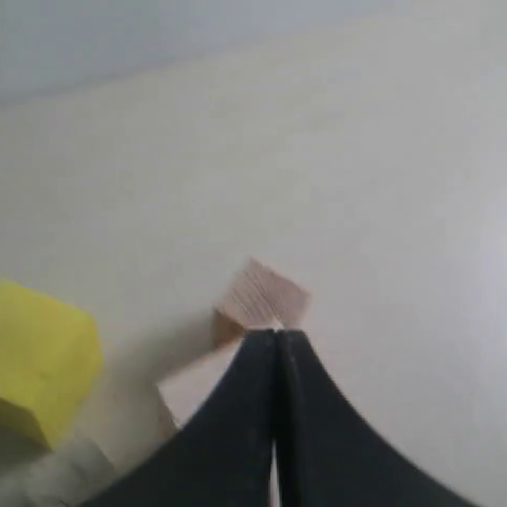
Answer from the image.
**Question:** Quick one, camera's view: which side of the yellow cube at (x=21, y=363) is farther from the gripper, right or left?
**Answer:** left

**Question:** To check whether a tray fits between them, you run a ruler from the yellow cube at (x=21, y=363) toward the wood cube at (x=261, y=298). Which way in the picture does it point, left or right?
**Answer:** right

